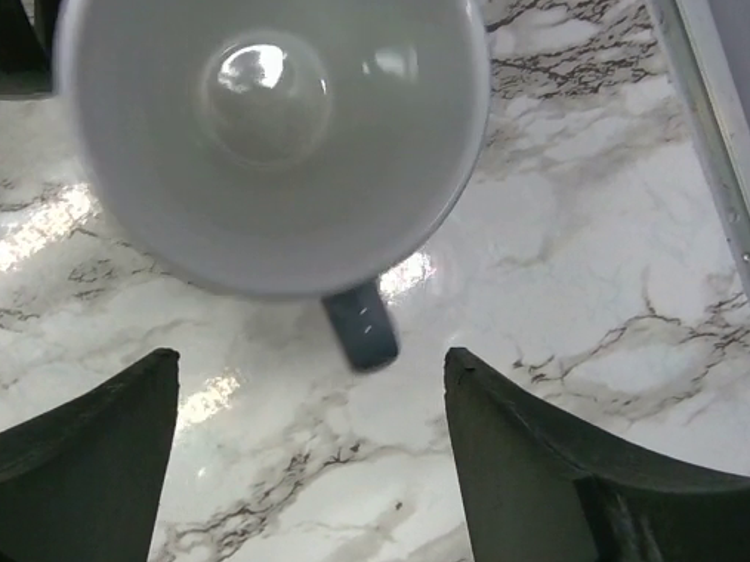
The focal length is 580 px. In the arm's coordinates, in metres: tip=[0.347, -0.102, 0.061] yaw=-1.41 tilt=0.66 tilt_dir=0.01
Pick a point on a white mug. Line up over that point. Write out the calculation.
White mug: pixel (275, 90)
Where the gripper would land: (299, 316)
Gap right in the picture ≈ -0.006 m
Gap up in the picture ≈ 0.071 m
Picture right, in the arm's axes = (cos(yaw), sin(yaw)) = (cos(-1.41), sin(-1.41)) = (0.160, -0.987)
Picture up, in the arm's axes = (-sin(yaw), cos(yaw)) = (0.987, 0.160)
Move = gap right × picture right + gap up × picture up = -0.006 × (0.160, -0.987) + 0.071 × (0.987, 0.160) = (0.069, 0.017) m
Goal = tip + move = (0.347, -0.102) + (0.069, 0.017) = (0.416, -0.085) m
Distance to move = √(0.069² + 0.017²) = 0.071 m
Lined up to begin with (within 0.02 m)? 0.071 ≥ 0.02, so no
